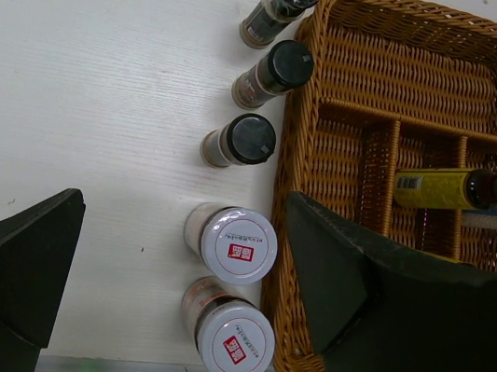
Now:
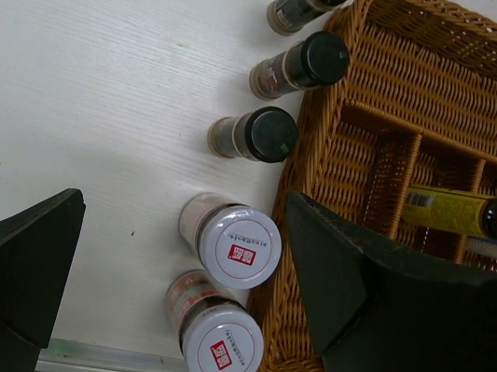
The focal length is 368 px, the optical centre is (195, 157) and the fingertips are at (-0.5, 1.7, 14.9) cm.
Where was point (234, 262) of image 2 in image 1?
[234, 260]
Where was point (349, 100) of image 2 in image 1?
[324, 98]
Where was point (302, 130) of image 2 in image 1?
[287, 133]
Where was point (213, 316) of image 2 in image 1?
[221, 313]
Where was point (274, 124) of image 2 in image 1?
[252, 129]
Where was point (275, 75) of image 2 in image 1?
[252, 86]
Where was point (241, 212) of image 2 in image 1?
[234, 213]
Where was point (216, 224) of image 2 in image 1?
[213, 227]
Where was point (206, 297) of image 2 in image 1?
[215, 298]
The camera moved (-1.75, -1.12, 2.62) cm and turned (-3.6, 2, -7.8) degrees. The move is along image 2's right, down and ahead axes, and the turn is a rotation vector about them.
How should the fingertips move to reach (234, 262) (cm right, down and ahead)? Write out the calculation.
Same point in image 1: (234, 260)
Lens distortion: small
With the camera's turn undone = (234, 260) rotated by (3.6, -2, 7.8) degrees = (208, 239)
Parallax in x = 208 - 234 = -26 px
Pixels from centre = 208 - 195 = 13 px
Depth = (focal length × move right - pixels from centre × move ahead) / parallax = (368 × (-1.75) - 13 × 2.62) / (-26) = (-644 - 34.06) / (-26) = -678.06 / (-26) = 26.1 cm
Right of the camera = (x - centre x) × depth / focal length = (234 - 195) × 26.1 / 368 = 2.8 cm
Down from the camera = (y - centre y) × depth / focal length = (262 - 157) × 26.1 / 368 = 7.4 cm
Offset = (right, down, depth) - fingertips = (2.8, 7.4, 26.1) - (-0.5, 1.7, 14.9) = (3.3, 5.7, 11.2) cm
Between the fingers? no
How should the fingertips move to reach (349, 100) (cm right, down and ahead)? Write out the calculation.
Same point in image 1: (324, 98)
Lens distortion: small
With the camera's turn undone = (324, 98) rotated by (3.6, -2, 7.8) degrees = (319, 92)
Parallax in x = 319 - 349 = -30 px
Pixels from centre = 319 - 195 = 124 px
Depth = (focal length × move right - pixels from centre × move ahead) / parallax = (368 × (-1.75) - 124 × 2.62) / (-30) = (-644 - 324.88) / (-30) = -968.88 / (-30) = 32.3 cm
Right of the camera = (x - centre x) × depth / focal length = (349 - 195) × 32.3 / 368 = 13.5 cm
Down from the camera = (y - centre y) × depth / focal length = (100 - 157) × 32.3 / 368 = -5.0 cm
Offset = (right, down, depth) - fingertips = (13.5, -5.0, 32.3) - (-0.5, 1.7, 14.9) = (14.0, -6.7, 17.4) cm
Between the fingers? no
